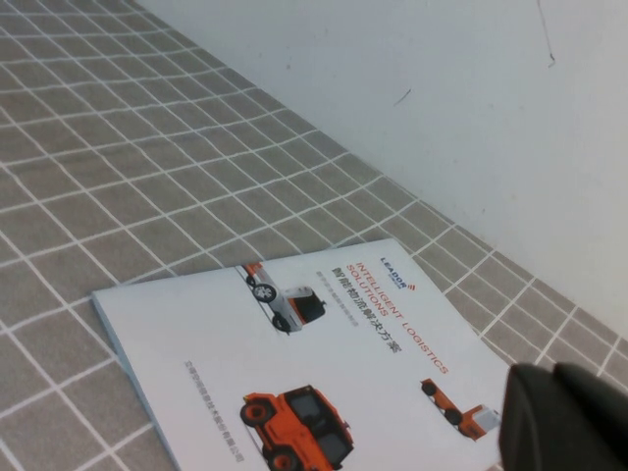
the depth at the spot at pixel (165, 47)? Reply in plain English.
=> The distance from the camera to the spot at pixel (165, 47) comes out to 659 mm.
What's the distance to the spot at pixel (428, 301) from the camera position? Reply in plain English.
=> The camera depth at the spot at pixel (428, 301) is 489 mm.
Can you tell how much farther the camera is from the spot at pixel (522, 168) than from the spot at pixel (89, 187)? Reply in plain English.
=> Behind the spot at pixel (89, 187), at a greater camera distance, sits the spot at pixel (522, 168), by 111 mm.
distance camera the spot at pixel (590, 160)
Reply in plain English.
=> The distance from the camera to the spot at pixel (590, 160) is 517 mm.
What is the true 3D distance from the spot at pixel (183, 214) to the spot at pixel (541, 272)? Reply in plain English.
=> Taking depth into account, the spot at pixel (183, 214) and the spot at pixel (541, 272) are 352 mm apart.
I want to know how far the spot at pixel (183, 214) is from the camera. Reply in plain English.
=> The camera sees the spot at pixel (183, 214) at a depth of 460 mm.
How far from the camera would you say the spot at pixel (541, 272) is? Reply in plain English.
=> Relative to the camera, the spot at pixel (541, 272) sits at a depth of 582 mm.
